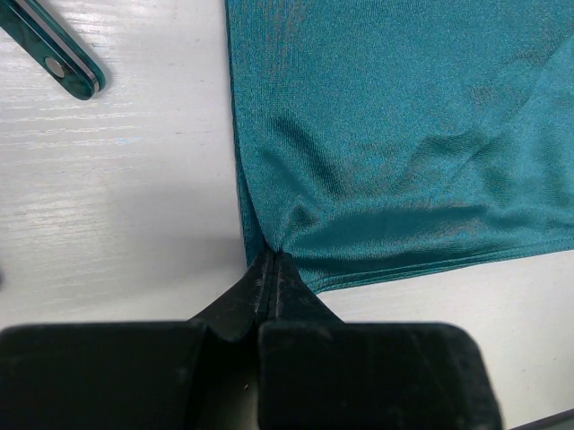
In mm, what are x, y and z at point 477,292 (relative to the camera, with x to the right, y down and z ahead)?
(116, 45, 215)

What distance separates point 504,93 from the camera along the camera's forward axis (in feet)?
0.53

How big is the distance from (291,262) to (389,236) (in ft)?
0.23

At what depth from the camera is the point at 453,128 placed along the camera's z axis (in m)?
0.16

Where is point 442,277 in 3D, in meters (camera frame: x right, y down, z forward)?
(0.088, 0.033, 0.202)

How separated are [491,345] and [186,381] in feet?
0.88

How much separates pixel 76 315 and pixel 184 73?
10.7cm

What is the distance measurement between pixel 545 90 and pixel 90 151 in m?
0.20

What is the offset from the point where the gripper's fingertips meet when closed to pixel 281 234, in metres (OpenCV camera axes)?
(0.002, -0.010, 0.006)

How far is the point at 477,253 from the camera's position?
0.659 feet

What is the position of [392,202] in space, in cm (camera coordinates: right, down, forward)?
(4.9, -0.8, 16.7)

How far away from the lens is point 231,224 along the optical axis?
14.9 centimetres

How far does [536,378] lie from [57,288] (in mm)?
340

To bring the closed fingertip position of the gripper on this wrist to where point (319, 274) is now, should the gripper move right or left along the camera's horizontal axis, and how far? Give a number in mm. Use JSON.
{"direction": "right", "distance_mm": 21}

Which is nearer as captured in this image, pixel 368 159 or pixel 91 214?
pixel 91 214

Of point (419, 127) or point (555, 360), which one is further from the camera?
point (555, 360)

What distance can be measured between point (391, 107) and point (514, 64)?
0.06 metres

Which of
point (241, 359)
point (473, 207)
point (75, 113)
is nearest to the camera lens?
point (241, 359)

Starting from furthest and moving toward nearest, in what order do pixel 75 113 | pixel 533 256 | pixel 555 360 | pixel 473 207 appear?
1. pixel 555 360
2. pixel 533 256
3. pixel 473 207
4. pixel 75 113

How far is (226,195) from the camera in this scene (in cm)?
14.3

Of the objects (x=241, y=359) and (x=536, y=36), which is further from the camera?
(x=536, y=36)

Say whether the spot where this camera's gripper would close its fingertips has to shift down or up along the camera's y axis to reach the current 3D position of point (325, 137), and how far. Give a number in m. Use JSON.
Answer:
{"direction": "up", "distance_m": 0.050}

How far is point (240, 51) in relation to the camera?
0.401 ft

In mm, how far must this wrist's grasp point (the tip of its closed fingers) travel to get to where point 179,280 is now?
43

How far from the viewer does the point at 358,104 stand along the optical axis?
0.14m

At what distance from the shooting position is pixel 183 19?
114 mm

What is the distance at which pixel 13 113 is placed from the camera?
0.11 meters
